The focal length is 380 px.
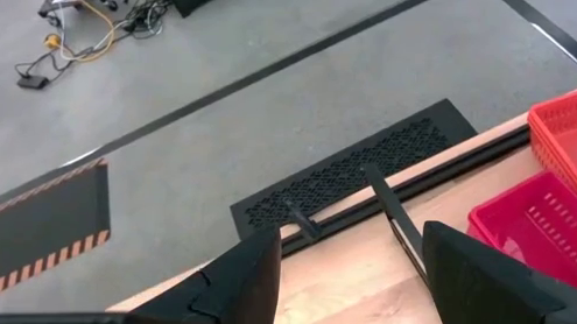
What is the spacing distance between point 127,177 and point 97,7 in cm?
169.5

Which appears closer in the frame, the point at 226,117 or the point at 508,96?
the point at 508,96

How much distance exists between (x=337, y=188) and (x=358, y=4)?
5.166 ft

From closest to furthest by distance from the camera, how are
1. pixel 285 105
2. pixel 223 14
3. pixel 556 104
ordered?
1. pixel 556 104
2. pixel 285 105
3. pixel 223 14

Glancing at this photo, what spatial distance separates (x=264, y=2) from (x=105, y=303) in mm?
1866

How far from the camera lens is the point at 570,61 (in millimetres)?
1497

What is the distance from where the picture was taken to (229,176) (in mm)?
1750

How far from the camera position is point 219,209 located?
166.8 centimetres

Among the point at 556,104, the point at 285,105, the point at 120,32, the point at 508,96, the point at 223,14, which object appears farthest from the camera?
the point at 120,32

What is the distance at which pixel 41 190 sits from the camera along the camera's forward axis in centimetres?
212.0

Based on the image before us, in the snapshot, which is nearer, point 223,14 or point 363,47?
point 363,47

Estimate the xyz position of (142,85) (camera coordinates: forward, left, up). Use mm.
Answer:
(2328, 863, 453)

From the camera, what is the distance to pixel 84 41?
2.820 metres

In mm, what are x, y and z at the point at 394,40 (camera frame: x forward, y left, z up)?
(1868, -532, 608)

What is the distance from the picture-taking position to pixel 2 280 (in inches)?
73.31

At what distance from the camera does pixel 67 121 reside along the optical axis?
2.380 metres

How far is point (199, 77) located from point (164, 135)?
1.335ft

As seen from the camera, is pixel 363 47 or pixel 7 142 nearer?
pixel 363 47

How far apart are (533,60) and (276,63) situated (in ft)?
4.011

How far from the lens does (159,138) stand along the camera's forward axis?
2038mm

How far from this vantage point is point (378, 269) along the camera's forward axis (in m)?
0.472

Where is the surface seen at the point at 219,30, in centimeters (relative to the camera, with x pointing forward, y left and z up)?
(237.4, 41.7, 80.3)

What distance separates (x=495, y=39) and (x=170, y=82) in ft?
5.689
